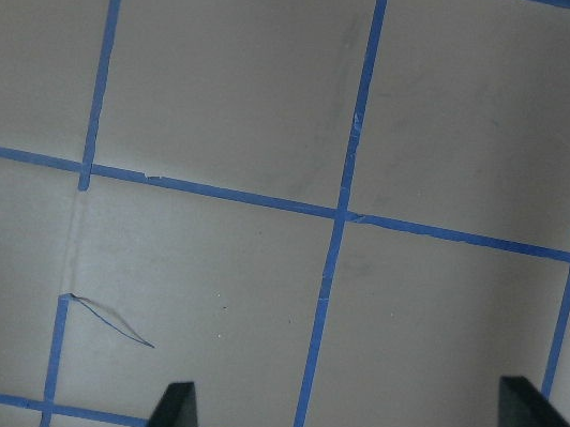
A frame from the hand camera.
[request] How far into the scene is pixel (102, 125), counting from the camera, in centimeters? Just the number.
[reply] 47.4
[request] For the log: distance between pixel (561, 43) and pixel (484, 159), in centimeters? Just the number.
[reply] 13.0
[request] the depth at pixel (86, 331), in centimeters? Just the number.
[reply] 49.1
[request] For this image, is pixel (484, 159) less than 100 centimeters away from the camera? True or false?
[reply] True
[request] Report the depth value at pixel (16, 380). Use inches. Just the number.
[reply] 19.5
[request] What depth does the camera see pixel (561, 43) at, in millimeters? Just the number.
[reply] 458
